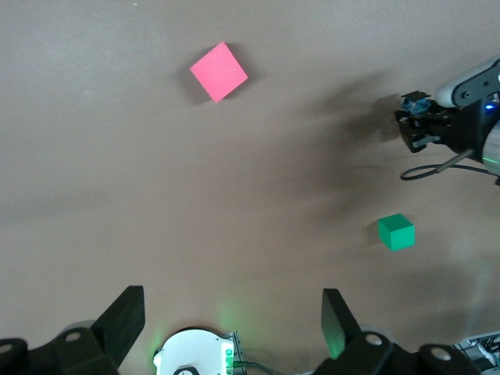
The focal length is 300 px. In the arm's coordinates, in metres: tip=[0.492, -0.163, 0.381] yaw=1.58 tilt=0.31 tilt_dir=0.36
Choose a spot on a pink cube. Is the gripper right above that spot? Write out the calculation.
Pink cube: at (219, 73)
Spot straight below the gripper: (220, 143)
Error right in the image ≈ 0.004 m
Error up in the image ≈ 0.114 m
Image right, in the arm's axes = (cos(yaw), sin(yaw)) = (cos(1.58), sin(1.58)) = (-0.009, 1.000)
Image up, in the arm's axes = (-sin(yaw), cos(yaw)) = (-1.000, -0.009)
Move = error right · image right + error up · image up = 0.004 · (-0.009, 1.000) + 0.114 · (-1.000, -0.009) = (-0.114, 0.003) m
New position = tip + move = (0.492, -0.163) + (-0.114, 0.003) = (0.378, -0.160) m
Length of the move = √((-0.114)² + 0.003²) = 0.114 m
Lined up (within 0.02 m)? 0.114 ≥ 0.02, so no
